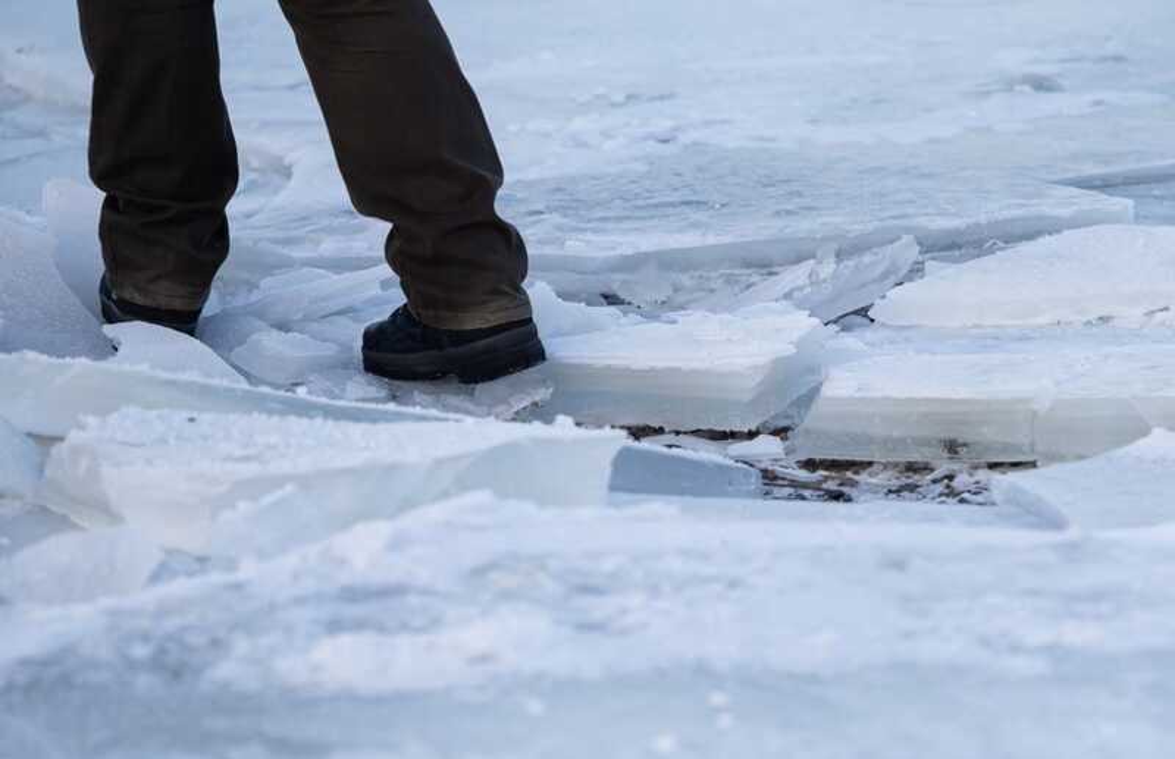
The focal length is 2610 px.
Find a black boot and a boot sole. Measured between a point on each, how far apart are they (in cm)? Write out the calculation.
Black boot: pixel (448, 350), depth: about 392.7 cm
Boot sole: pixel (463, 360), depth: about 392.4 cm
Gap across the image: about 2.7 cm
Depth gap = 392.7 - 392.4 = 0.3 cm
Straight-line distance = sqrt(gap across the image^2 + depth gap^2) = sqrt(2.7^2 + 0.3^2) = 2.7 cm
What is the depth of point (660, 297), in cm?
465.7
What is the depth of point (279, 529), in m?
2.840
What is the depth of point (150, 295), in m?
4.069
